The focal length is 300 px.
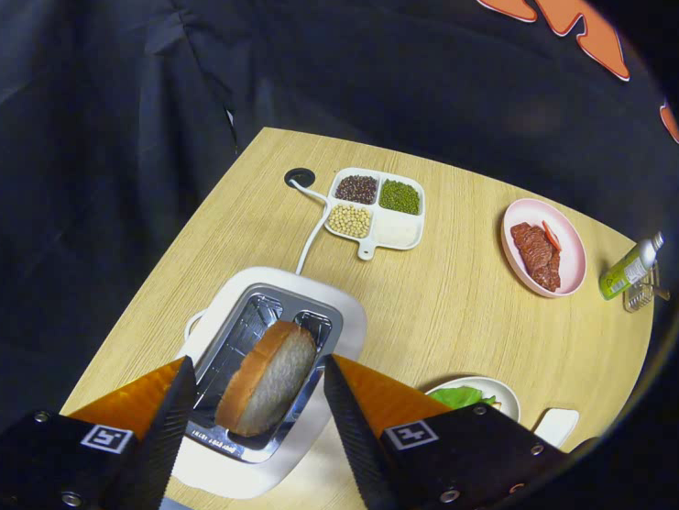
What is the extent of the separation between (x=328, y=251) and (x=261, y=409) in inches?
12.98

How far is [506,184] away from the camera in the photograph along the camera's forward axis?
0.57 m

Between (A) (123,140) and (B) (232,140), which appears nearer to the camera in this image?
(A) (123,140)

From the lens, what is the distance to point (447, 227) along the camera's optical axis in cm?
49.8

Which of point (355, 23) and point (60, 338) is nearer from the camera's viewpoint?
point (355, 23)

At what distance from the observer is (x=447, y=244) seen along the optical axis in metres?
0.48

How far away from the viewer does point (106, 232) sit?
0.64m

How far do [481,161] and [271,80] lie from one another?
60.3cm

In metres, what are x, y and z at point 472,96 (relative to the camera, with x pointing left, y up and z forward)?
(-0.306, 0.358, 0.505)

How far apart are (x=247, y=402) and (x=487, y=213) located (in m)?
0.53

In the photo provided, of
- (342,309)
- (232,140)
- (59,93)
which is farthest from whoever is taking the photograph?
(232,140)

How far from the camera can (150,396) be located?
89mm

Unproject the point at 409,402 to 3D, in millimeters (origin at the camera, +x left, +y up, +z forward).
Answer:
(-31, -64, 102)

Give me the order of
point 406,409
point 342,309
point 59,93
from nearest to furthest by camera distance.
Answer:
point 406,409
point 342,309
point 59,93

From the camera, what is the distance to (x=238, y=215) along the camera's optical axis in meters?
0.50

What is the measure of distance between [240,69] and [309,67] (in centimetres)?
21.1

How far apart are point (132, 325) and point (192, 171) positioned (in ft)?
2.18

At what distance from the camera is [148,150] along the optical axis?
2.210 ft

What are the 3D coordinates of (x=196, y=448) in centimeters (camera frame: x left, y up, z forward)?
(9.0, -16.8, 16.0)

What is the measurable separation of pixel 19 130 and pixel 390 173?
793 millimetres

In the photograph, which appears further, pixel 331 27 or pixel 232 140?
pixel 232 140

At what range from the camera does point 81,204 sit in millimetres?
532

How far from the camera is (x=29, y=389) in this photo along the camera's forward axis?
394mm
